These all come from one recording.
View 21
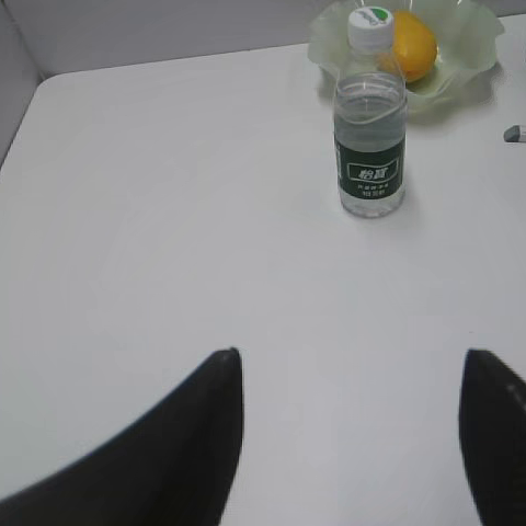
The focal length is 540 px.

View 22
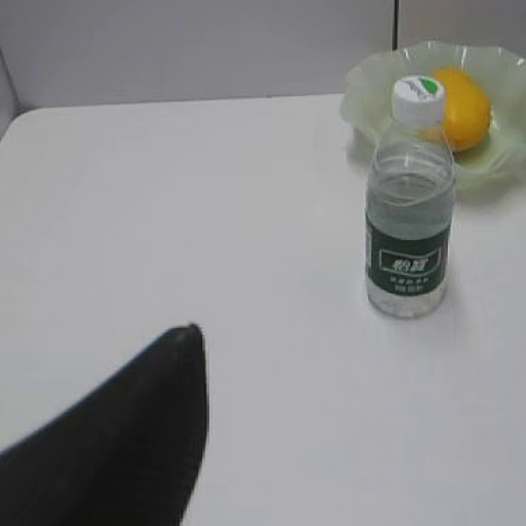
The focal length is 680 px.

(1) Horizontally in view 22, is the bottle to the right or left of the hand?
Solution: Right.
